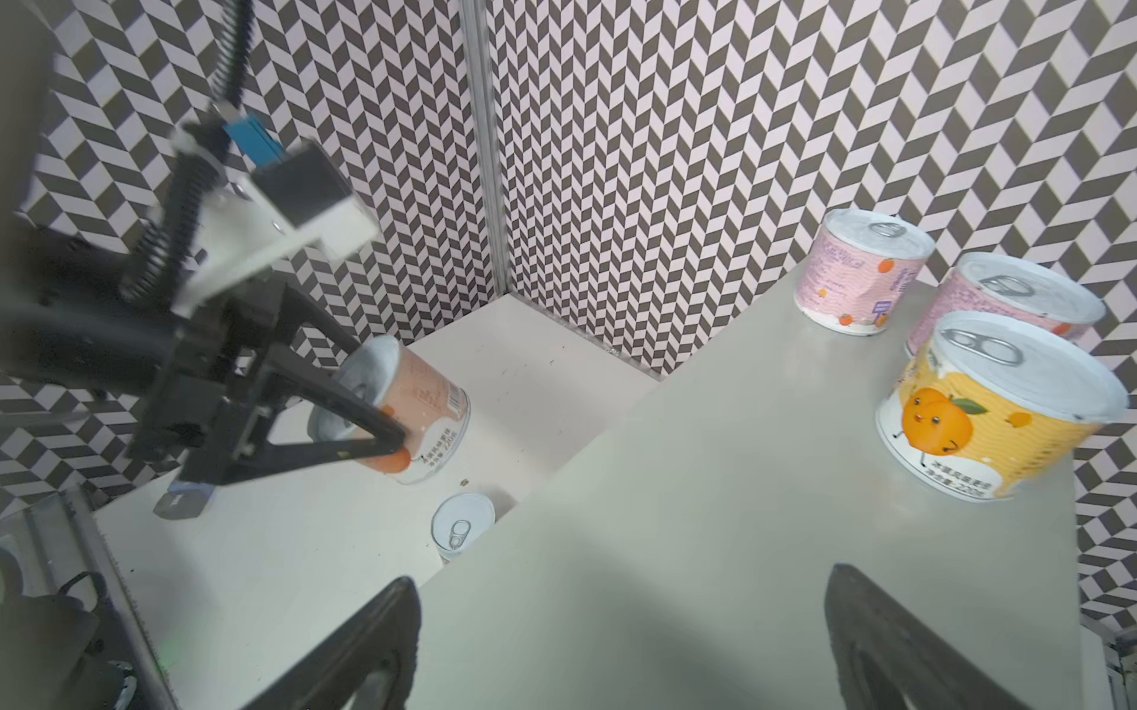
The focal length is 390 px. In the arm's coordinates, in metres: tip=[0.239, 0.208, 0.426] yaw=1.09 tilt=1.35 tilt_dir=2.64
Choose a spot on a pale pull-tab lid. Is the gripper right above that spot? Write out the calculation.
Pale pull-tab lid: at (463, 519)
Where the gripper would land: (590, 692)
Error right in the picture ≈ -0.143 m
Error up in the picture ≈ 0.228 m
Picture right, in the arm's axes = (cos(yaw), sin(yaw)) = (cos(1.09), sin(1.09)) = (0.462, 0.887)
Picture up, in the arm's axes = (-sin(yaw), cos(yaw)) = (-0.887, 0.462)
Move = error right · picture right + error up · picture up = -0.143 · (0.462, 0.887) + 0.228 · (-0.887, 0.462) = (-0.268, -0.022) m
Goal = tip + move = (0.239, 0.208) + (-0.268, -0.022) = (-0.029, 0.186) m
Distance to move = √((-0.268)² + (-0.022)²) = 0.269 m
Lined up (within 0.02 m)? 0.269 ≥ 0.02, so no
